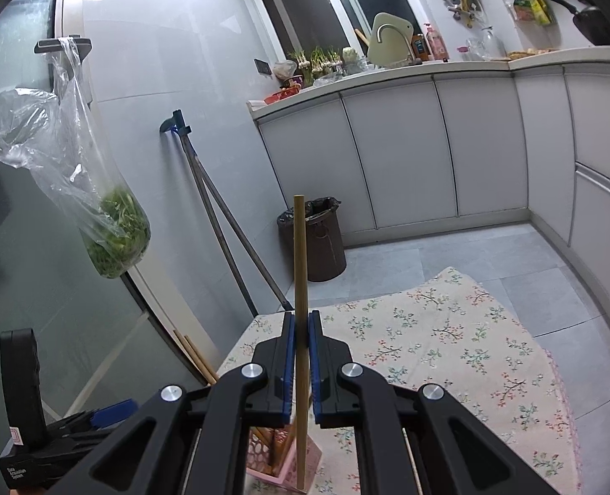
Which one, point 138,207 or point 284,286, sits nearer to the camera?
point 138,207

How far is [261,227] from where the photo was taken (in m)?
1.03

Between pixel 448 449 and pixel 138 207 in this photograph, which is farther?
pixel 138 207

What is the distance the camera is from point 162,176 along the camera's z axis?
1.936ft

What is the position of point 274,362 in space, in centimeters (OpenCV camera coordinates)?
(-1.1, 4.0, 8.3)

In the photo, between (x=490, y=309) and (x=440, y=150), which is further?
(x=440, y=150)

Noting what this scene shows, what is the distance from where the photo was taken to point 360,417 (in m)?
0.06

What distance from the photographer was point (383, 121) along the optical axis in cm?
95.4

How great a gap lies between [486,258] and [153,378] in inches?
45.42

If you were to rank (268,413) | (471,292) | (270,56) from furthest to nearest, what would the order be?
1. (270,56)
2. (471,292)
3. (268,413)

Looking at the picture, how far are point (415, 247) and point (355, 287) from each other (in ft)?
1.18

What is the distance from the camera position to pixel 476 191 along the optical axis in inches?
38.34

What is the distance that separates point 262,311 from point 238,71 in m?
1.09

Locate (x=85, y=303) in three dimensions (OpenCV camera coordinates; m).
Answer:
(-0.333, 0.081, 0.280)

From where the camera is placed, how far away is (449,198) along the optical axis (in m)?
1.03

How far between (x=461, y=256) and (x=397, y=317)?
2.341 ft

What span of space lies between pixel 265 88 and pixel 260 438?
4.916 ft

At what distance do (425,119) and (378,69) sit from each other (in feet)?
2.15

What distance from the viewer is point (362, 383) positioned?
7.0 cm

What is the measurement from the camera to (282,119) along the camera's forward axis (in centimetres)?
105.9

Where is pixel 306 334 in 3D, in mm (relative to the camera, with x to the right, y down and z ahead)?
(1, 37, 107)

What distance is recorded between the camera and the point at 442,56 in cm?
109.8

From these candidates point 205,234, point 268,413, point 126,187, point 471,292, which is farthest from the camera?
point 205,234
